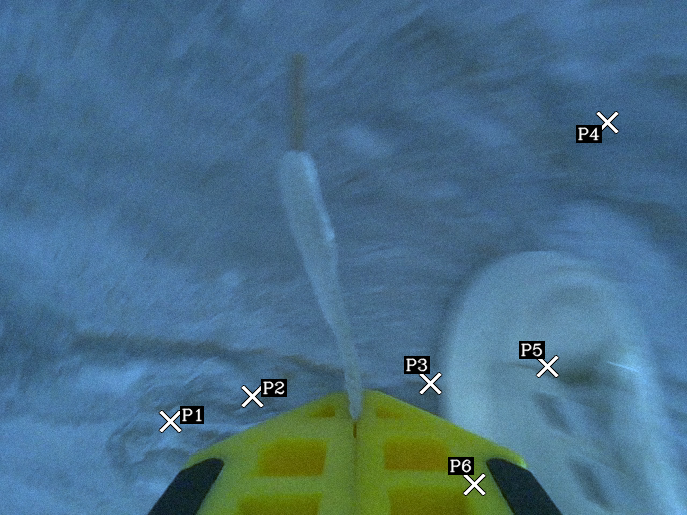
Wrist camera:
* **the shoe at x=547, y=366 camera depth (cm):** 20
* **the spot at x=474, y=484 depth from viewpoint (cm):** 6
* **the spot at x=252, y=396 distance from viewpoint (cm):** 23
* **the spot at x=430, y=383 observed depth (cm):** 24
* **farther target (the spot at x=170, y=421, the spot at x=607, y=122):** spot at x=607, y=122
